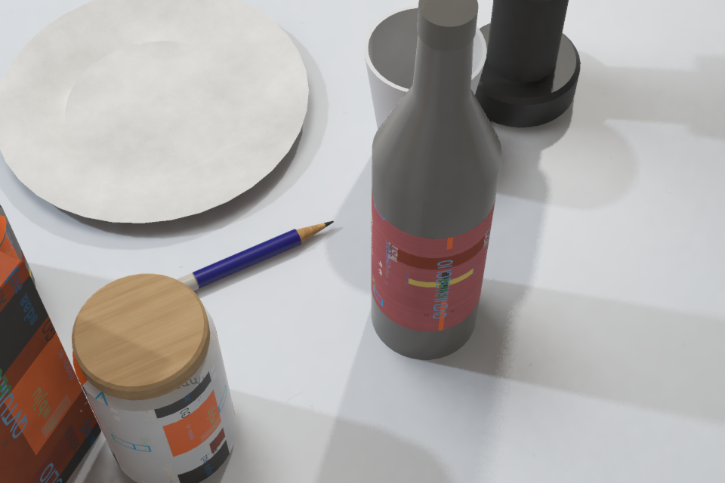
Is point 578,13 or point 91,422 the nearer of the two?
point 91,422

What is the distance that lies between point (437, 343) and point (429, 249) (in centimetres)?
11.8

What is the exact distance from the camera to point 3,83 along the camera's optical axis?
0.916 metres

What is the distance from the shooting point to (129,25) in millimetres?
961

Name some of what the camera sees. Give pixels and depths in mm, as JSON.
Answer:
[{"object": "plate", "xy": [151, 107], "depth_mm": 916}, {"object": "jar", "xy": [155, 379], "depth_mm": 622}]

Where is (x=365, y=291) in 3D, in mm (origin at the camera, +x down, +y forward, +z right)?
(37, 820, 2)

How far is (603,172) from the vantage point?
88.1cm

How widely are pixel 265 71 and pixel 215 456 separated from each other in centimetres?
34.8

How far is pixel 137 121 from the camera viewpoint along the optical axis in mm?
907

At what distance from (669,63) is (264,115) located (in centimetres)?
34.3

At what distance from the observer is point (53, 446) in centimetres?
70.1

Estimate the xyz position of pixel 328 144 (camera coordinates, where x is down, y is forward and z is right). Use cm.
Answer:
(-7.8, 89.9, -2.7)

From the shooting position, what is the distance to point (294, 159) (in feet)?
2.920

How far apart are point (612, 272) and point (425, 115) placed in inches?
11.10

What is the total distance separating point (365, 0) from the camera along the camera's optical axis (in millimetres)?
991

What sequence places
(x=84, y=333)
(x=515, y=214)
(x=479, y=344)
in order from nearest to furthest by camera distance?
(x=84, y=333), (x=479, y=344), (x=515, y=214)

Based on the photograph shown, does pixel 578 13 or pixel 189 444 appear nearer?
pixel 189 444

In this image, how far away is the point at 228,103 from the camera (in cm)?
91.8
